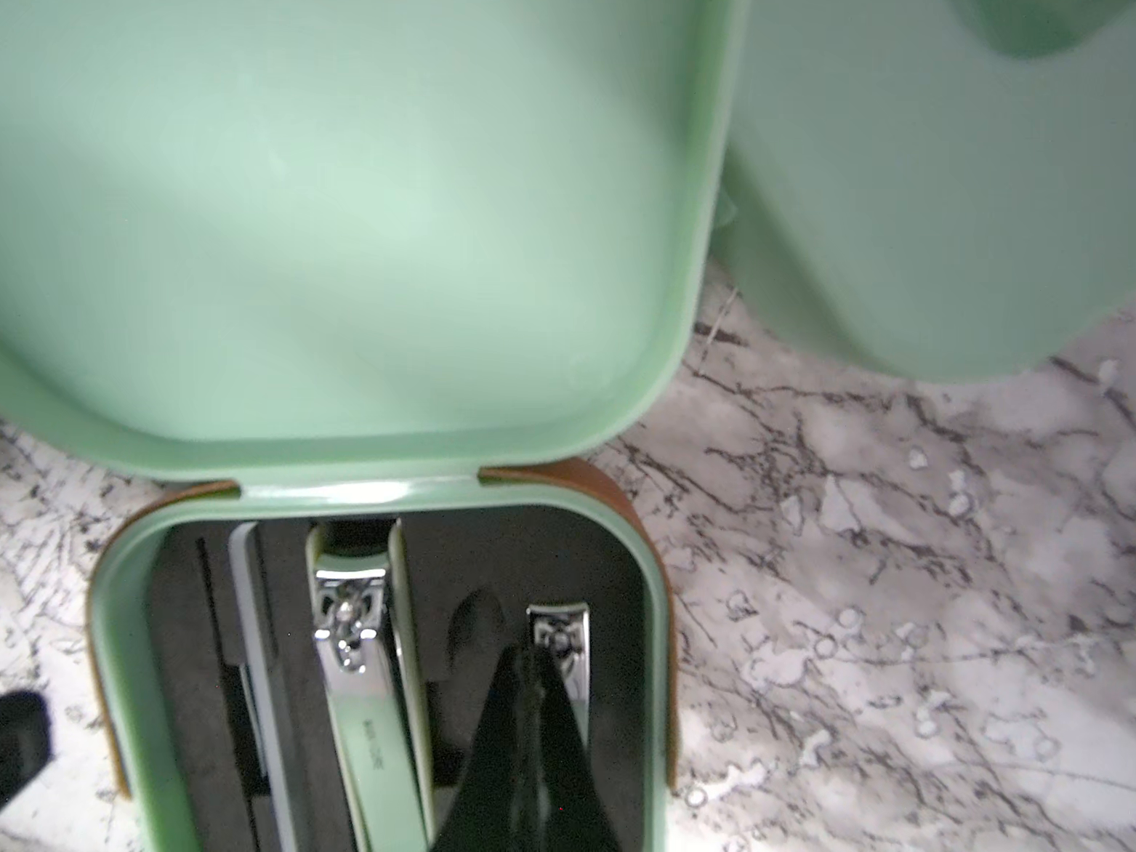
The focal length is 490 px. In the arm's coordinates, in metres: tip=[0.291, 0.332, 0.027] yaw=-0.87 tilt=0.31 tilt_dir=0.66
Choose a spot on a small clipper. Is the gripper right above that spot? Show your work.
Small clipper: at (562, 643)
Spot straight below the gripper: (532, 629)
Error right in the picture ≈ 0.006 m
Error up in the picture ≈ 0.007 m, ignoring height (the point only appears below the landing spot because of the viewpoint)
Picture right, in the arm's axes = (cos(yaw), sin(yaw)) = (cos(-0.87), sin(-0.87)) = (0.645, -0.764)
Picture up, in the arm's axes = (-sin(yaw), cos(yaw)) = (0.764, 0.645)
Move = error right × picture right + error up × picture up = 0.006 × (0.645, -0.764) + 0.007 × (0.764, 0.645) = (0.009, 0.000) m
Target = tip + move = (0.291, 0.332) + (0.009, 0.000) = (0.300, 0.332) m
Length of the move = √(0.009² + 0.000²) = 0.009 m
Lined up (within 0.02 m)? 0.009 < 0.02, so yes
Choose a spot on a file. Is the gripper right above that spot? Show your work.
File: at (256, 660)
Spot straight below the gripper: (532, 629)
Error right in the picture ≈ -0.054 m
Error up in the picture ≈ 0.003 m
Picture right, in the arm's axes = (cos(yaw), sin(yaw)) = (cos(-0.87), sin(-0.87)) = (0.645, -0.764)
Picture up, in the arm's axes = (-sin(yaw), cos(yaw)) = (0.764, 0.645)
Move = error right × picture right + error up × picture up = -0.054 × (0.645, -0.764) + 0.003 × (0.764, 0.645) = (-0.033, 0.043) m
Target = tip + move = (0.291, 0.332) + (-0.033, 0.043) = (0.258, 0.375) m
Length of the move = √((-0.033)² + 0.043²) = 0.054 m
Lined up (within 0.02 m)? 0.054 ≥ 0.02, so no
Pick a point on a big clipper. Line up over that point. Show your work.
Big clipper: at (369, 705)
Spot straight below the gripper: (532, 629)
Error right in the picture ≈ -0.032 m
Error up in the picture ≈ -0.005 m
Picture right, in the arm's axes = (cos(yaw), sin(yaw)) = (cos(-0.87), sin(-0.87)) = (0.645, -0.764)
Picture up, in the arm's axes = (-sin(yaw), cos(yaw)) = (0.764, 0.645)
Move = error right × picture right + error up × picture up = -0.032 × (0.645, -0.764) + (-0.005) × (0.764, 0.645) = (-0.024, 0.021) m
Target = tip + move = (0.291, 0.332) + (-0.024, 0.021) = (0.267, 0.353) m
Length of the move = √((-0.024)² + 0.021²) = 0.032 m
Already lined up (within 0.02 m)? 0.032 ≥ 0.02, so no
